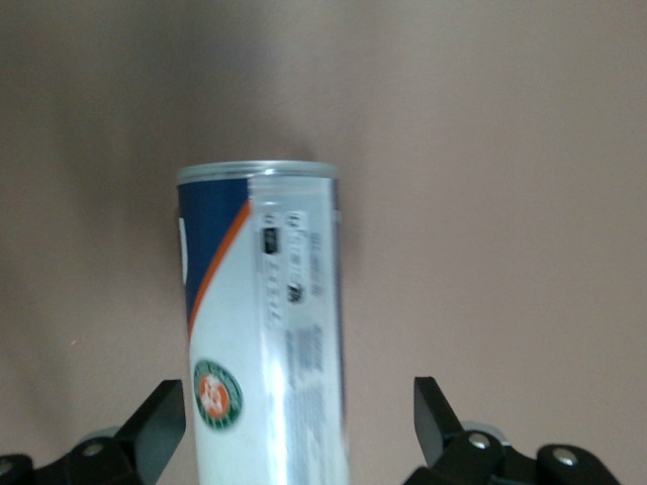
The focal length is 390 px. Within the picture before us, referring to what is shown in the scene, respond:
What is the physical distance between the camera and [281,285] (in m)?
0.144

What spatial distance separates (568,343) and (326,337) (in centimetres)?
20.0

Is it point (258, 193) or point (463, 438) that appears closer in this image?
point (463, 438)

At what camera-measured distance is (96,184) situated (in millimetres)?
205

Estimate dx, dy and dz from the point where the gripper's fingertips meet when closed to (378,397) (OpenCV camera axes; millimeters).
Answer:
(43, 35, 78)

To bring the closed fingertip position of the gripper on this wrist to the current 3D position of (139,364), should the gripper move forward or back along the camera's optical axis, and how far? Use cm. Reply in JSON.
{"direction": "forward", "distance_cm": 5.0}

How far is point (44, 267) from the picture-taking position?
20.2cm

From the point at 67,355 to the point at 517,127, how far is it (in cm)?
29.7

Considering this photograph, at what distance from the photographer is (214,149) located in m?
0.215

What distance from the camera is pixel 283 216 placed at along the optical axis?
14.4cm

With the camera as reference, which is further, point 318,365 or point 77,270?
point 77,270

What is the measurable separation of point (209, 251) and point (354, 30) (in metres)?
0.163

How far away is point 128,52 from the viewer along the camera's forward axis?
0.205 metres

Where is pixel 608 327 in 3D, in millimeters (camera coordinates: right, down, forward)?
(197, 59, 271)

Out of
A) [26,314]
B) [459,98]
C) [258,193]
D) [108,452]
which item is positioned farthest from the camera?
[459,98]

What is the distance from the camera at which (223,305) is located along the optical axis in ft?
0.473

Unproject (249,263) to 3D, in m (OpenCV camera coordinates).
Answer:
(-0.028, 0.007, 0.141)

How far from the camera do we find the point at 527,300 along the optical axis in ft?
0.844

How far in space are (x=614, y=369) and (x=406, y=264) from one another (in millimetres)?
175

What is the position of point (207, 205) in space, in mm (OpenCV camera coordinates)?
(-43, -14, 142)

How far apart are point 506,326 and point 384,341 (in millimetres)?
84

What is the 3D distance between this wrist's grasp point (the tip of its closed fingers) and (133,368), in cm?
10.8

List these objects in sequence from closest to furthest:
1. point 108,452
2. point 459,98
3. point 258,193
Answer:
1. point 108,452
2. point 258,193
3. point 459,98

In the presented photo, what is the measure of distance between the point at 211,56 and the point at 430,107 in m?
0.130

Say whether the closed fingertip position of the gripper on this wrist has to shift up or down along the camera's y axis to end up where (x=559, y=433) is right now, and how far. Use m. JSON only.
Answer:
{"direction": "down", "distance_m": 0.072}

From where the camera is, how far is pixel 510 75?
24.7 centimetres

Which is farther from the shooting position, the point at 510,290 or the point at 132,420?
the point at 510,290
